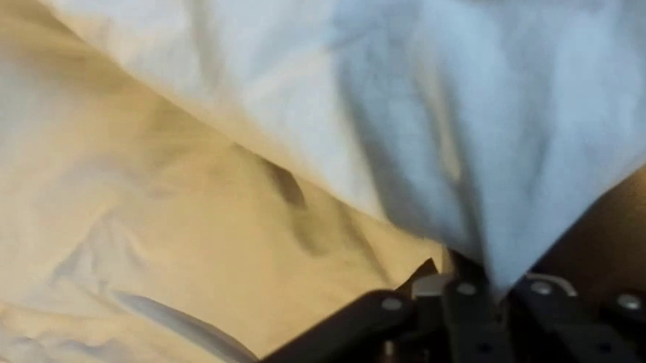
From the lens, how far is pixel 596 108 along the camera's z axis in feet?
0.400

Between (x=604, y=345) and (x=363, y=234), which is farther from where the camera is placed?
(x=363, y=234)

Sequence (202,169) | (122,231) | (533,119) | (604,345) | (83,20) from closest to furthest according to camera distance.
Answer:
(604,345) < (533,119) < (83,20) < (202,169) < (122,231)

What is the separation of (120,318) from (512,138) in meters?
0.254

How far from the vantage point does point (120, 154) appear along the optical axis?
243mm

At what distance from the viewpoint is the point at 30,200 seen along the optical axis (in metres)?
0.263

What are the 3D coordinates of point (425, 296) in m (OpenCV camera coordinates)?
(0.026, 0.029, 0.130)

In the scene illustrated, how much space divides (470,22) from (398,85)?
0.90 inches

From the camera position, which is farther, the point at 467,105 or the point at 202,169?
the point at 202,169

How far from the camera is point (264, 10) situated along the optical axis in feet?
0.450

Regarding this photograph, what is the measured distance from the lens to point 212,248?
0.276 m

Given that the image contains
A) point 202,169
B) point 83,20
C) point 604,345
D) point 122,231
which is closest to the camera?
point 604,345

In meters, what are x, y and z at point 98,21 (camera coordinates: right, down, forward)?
(-0.057, -0.041, 0.146)

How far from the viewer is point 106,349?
1.066 feet

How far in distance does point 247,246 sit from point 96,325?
0.110 m

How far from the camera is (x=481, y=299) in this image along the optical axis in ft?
0.388

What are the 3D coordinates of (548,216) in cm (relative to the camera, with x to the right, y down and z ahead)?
(5.6, 0.9, 12.8)

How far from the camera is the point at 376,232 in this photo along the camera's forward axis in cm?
26.0

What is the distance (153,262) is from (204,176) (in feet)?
0.220

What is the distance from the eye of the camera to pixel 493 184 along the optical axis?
0.429 feet

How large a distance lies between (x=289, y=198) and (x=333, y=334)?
13.9 cm

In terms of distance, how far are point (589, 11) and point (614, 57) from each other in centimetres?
1.2
